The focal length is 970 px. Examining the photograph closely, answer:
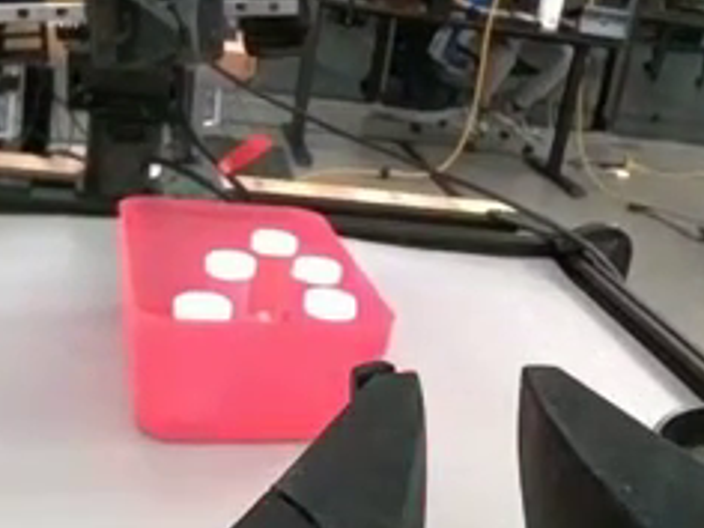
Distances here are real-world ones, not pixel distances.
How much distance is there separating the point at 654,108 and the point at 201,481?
5.131m

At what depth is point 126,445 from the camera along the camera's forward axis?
0.458 m

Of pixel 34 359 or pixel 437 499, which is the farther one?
pixel 34 359

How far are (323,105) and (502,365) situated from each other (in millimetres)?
4352

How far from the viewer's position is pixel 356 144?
4.639 meters

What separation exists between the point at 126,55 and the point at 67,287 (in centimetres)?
16.0

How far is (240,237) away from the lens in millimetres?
604

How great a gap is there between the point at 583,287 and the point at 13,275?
0.421 meters

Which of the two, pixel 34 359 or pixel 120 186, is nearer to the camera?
pixel 34 359

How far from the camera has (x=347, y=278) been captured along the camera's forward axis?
0.538 m

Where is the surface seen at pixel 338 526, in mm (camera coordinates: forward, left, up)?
(70, 1, -19)

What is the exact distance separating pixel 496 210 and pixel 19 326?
47.9 cm

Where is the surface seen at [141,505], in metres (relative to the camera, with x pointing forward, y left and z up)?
(0.416, 0.087, -0.101)

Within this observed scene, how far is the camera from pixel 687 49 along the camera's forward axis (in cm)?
504.5

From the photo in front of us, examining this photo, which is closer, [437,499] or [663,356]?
[437,499]

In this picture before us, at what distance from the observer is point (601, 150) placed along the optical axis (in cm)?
525.1

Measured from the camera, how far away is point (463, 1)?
4.397 m

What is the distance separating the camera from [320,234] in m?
0.600

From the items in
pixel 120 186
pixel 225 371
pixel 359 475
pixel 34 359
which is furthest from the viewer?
pixel 120 186

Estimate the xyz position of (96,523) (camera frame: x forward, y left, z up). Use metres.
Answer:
(0.401, 0.102, -0.104)

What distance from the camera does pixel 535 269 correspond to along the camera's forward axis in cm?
79.8

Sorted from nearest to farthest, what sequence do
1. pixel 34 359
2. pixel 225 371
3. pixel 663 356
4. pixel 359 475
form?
pixel 359 475 < pixel 225 371 < pixel 34 359 < pixel 663 356
